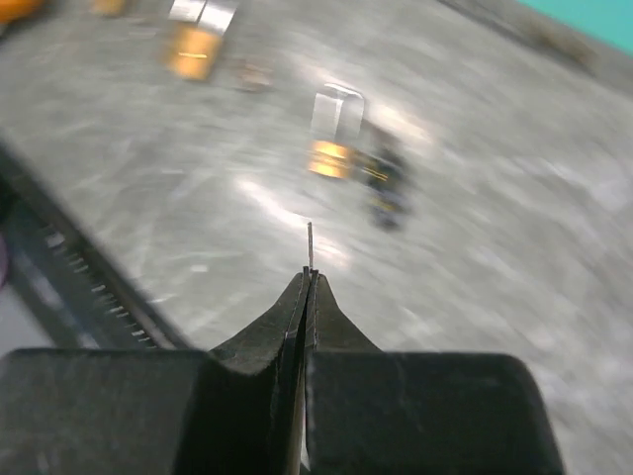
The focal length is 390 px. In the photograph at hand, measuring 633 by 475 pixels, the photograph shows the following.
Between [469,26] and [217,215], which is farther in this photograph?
[217,215]

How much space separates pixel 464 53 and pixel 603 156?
120 mm

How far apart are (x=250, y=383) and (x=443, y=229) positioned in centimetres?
27.2

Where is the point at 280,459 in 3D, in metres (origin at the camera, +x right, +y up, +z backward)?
(-0.008, -0.042, -0.073)

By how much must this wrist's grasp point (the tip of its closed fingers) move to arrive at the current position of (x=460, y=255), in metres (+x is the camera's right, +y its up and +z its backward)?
(0.108, 0.003, -0.142)

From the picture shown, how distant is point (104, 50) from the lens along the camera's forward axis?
44.9 centimetres

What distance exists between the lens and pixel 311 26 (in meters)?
0.339

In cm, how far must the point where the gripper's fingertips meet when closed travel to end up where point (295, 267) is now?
20.2

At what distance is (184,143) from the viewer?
1.315 feet

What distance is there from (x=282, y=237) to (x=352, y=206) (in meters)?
0.073

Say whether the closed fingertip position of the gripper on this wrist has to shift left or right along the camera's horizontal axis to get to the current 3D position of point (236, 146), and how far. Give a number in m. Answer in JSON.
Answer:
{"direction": "left", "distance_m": 0.078}

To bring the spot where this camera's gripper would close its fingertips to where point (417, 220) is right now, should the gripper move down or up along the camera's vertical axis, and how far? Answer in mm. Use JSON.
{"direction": "up", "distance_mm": 30}

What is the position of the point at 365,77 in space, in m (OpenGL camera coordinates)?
(0.034, 0.130, -0.319)

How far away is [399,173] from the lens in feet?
1.013

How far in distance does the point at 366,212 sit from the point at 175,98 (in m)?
0.242

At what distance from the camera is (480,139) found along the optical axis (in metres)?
0.284

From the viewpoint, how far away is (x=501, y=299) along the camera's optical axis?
0.918 feet

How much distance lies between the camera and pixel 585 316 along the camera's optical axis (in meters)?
0.259

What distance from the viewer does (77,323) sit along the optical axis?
474 millimetres

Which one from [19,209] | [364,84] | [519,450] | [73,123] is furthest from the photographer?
[19,209]

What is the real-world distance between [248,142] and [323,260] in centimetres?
13.4

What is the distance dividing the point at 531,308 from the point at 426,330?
0.076 meters

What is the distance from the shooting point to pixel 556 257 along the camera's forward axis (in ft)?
0.870

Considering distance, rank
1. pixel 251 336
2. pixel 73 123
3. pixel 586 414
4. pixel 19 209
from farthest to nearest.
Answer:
pixel 19 209 → pixel 73 123 → pixel 586 414 → pixel 251 336

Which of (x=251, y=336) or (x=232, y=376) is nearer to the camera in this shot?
(x=232, y=376)

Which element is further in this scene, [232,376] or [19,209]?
[19,209]

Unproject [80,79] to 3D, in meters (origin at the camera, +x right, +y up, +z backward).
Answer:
(-0.295, 0.189, -0.468)
